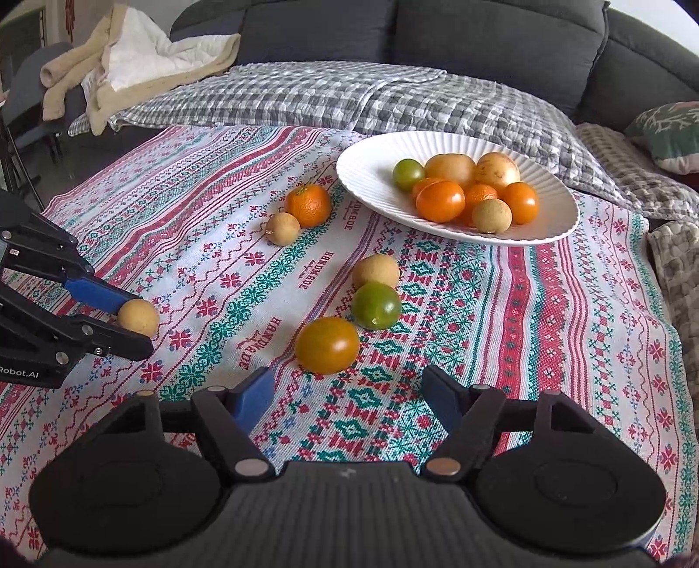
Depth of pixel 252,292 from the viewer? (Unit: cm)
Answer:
21
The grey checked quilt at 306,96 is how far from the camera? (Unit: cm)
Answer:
42
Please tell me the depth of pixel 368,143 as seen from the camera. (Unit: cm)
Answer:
30
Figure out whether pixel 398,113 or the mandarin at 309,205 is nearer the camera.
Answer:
mandarin at 309,205
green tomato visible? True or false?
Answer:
true
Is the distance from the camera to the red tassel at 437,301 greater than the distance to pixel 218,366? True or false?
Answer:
no red tassel in view
